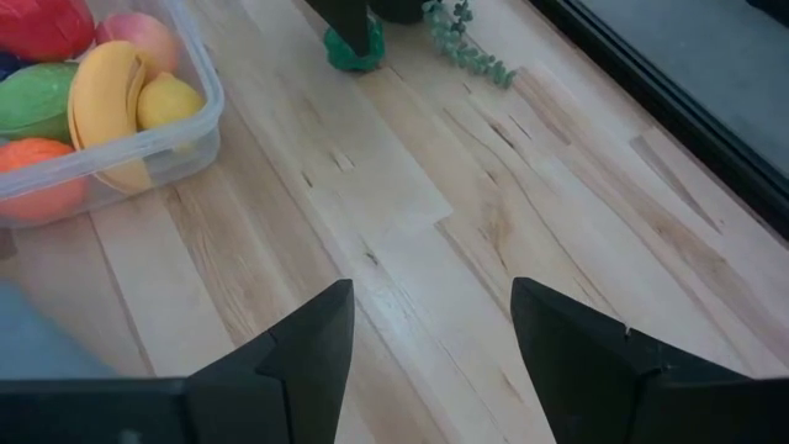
### What's the distance from the claw tips to the yellow banana near 100,91?
25.0 cm.

